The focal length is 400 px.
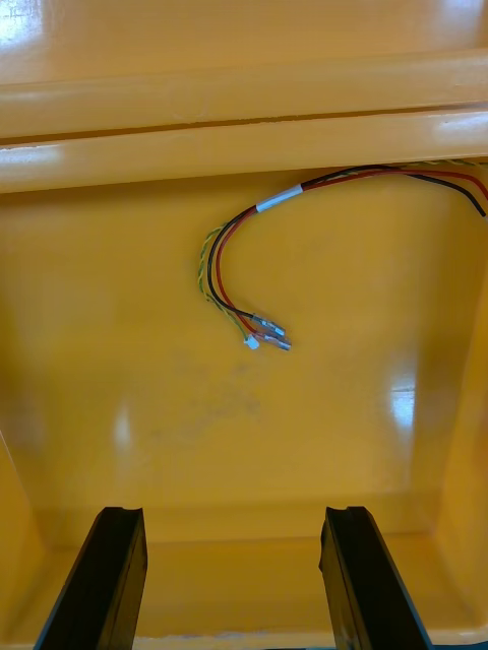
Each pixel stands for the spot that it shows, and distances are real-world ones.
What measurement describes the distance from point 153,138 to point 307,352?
151 millimetres

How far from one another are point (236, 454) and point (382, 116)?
21.8 cm

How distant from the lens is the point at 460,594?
27.4 cm

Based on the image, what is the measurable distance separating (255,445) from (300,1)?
0.242m

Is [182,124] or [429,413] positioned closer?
[182,124]

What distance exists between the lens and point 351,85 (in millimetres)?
127

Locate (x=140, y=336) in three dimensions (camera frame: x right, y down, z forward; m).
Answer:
(-0.055, 0.007, 0.235)

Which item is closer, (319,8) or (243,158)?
(243,158)

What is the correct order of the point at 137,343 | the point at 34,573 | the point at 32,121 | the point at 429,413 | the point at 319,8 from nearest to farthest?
1. the point at 32,121
2. the point at 319,8
3. the point at 137,343
4. the point at 429,413
5. the point at 34,573

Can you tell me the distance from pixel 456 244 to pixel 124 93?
0.179 metres

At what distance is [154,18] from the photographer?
0.171 meters

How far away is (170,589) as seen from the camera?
0.940 ft

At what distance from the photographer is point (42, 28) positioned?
0.564 feet

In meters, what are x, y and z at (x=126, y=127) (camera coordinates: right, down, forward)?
(-0.036, -0.065, 0.131)

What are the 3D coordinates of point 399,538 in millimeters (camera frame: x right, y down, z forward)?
(127, 166, 308)

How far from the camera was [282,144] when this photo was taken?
0.134 metres

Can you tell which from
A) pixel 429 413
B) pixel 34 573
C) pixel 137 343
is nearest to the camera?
pixel 137 343

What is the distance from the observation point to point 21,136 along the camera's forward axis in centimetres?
13.2

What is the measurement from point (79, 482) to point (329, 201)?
0.250 metres

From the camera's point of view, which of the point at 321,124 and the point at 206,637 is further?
the point at 206,637

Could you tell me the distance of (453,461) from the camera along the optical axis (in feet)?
0.894

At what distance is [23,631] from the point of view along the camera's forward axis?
10.41 inches

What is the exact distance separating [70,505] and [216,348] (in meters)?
0.172
